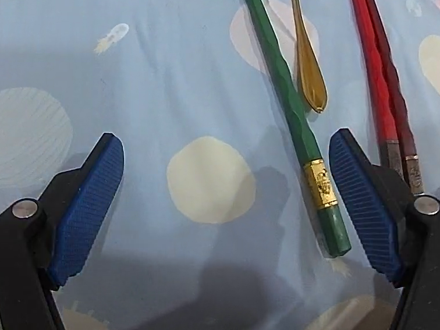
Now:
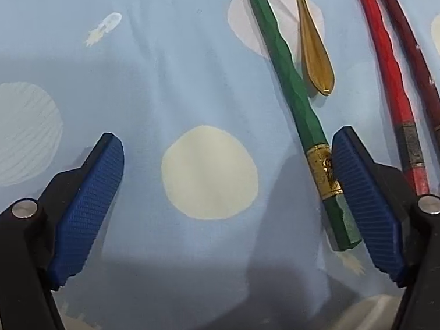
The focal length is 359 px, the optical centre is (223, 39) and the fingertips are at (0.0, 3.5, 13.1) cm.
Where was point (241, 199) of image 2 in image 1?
[240, 206]
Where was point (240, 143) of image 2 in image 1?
[240, 154]
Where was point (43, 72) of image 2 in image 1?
[52, 79]
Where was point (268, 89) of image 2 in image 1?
[266, 105]
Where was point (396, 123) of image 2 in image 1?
[381, 140]
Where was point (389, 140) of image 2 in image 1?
[374, 156]
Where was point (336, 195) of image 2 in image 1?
[329, 207]
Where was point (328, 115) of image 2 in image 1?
[321, 130]
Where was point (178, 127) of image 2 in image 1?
[183, 137]
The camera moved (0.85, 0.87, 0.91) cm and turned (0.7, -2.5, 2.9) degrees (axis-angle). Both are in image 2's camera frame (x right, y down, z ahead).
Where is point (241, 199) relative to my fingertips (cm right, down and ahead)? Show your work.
Same point in image 1: (240, 206)
Lens distortion: large, but it has little effect on this depth
Corrected for the turn = (240, 206) rotated by (-0.7, 2.5, -2.9) degrees = (265, 210)
Shift in x = 265 - 241 = 24 px
Pixels from centre = 265 - 223 = 42 px
Depth = (focal length * move right - pixels from centre * move ahead) / shift = (359 * 0.85 - 42 * 0.91) / 24 = (305.15 - 38.22) / 24 = 266.93 / 24 = 11.1 cm
Right of the camera ~ 0.6 cm
Down from the camera ~ 5.4 cm
Offset = (right, down, depth) - fingertips = (0.6, 5.4, 11.1) - (0.0, 3.5, 13.1) = (0.6, 1.9, -2.0) cm
Would closing now pinch that exact spot? maybe
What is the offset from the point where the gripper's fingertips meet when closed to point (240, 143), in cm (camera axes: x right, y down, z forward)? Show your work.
Same point in image 1: (240, 154)
Lens distortion: small
Corrected for the turn = (240, 154) rotated by (-0.7, 2.5, -2.9) degrees = (262, 158)
Shift in x = 262 - 240 = 22 px
Pixels from centre = 262 - 223 = 39 px
Depth = (focal length * move right - pixels from centre * move ahead) / shift = (359 * 0.85 - 39 * 0.91) / 22 = (305.15 - 35.49) / 22 = 269.66 / 22 = 12.3 cm
Right of the camera = (x - centre x) * depth / focal length = (240 - 223) * 12.3 / 359 = 0.6 cm
Down from the camera = (y - centre y) * depth / focal length = (143 - 39) * 12.3 / 359 = 3.6 cm
Offset = (right, down, depth) - fingertips = (0.6, 3.6, 12.3) - (0.0, 3.5, 13.1) = (0.6, 0.1, -0.8) cm
Would closing now pinch that exact spot? yes
